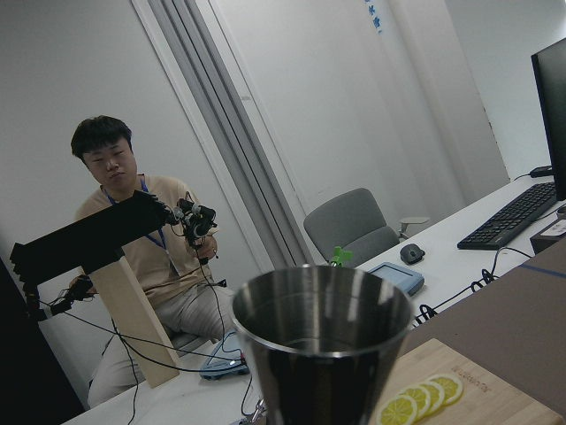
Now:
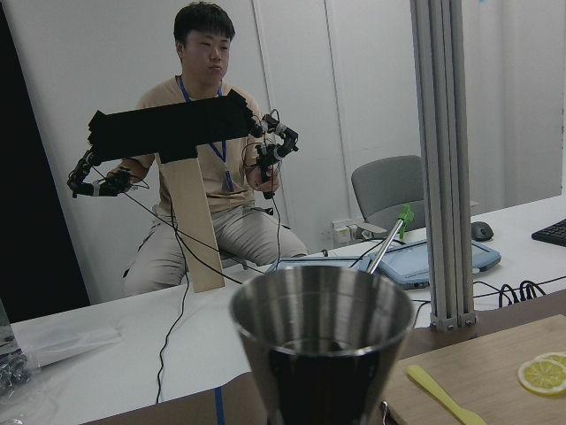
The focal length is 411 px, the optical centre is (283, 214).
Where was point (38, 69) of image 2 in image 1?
out of view
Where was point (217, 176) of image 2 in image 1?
[164, 264]
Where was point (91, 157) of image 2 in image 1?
[25, 285]
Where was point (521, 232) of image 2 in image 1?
[448, 244]
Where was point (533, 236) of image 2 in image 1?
[458, 246]
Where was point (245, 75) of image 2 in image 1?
[186, 157]
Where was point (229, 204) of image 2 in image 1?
[181, 288]
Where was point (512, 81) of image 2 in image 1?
[433, 95]
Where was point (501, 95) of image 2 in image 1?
[428, 109]
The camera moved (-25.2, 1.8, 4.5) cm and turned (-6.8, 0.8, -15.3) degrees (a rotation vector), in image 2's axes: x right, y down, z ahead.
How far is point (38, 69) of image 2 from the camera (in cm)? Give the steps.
Same point in image 1: out of view, so can't triangulate
Depth by eye: about 212.7 cm
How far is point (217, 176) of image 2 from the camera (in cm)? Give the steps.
Same point in image 1: (164, 264)
Lens distortion: small
Corrected for the turn = (164, 264) rotated by (6.8, -0.8, 15.3) degrees = (156, 182)
Shift in x = 156 - 217 = -61 px
Pixels from centre = 156 - 283 = -127 px
Depth = (focal length * move right - pixels from centre * move ahead) / shift = (411 * (-25.2) - (-127) * 4.5) / (-61) = (-10357.2 - (-571.5)) / (-61) = -9785.7 / (-61) = 160.4 cm
